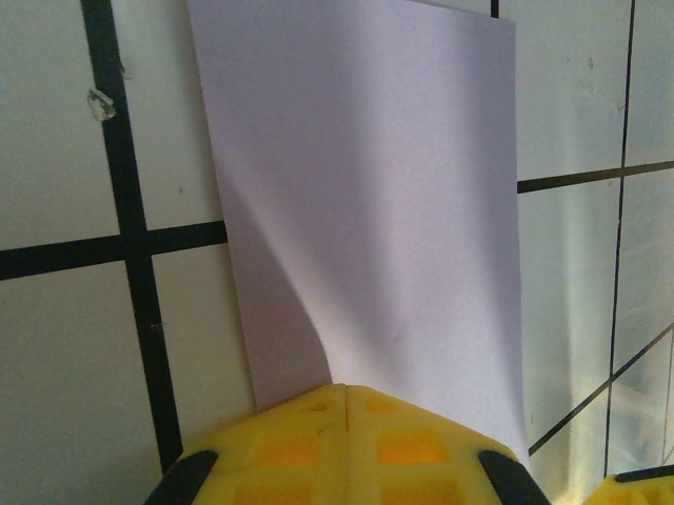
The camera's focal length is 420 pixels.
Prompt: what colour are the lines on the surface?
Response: black

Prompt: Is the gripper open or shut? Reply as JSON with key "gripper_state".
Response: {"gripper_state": "shut"}

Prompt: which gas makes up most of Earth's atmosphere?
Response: nitrogen

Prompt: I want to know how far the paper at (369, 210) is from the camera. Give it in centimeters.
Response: 9.4 centimeters

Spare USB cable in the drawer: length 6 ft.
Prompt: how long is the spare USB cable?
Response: The spare USB cable is 6 ft long.

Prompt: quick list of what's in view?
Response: A pale sheet, yellow gripper fingers with black parts, and a light surface with dark grid lines.

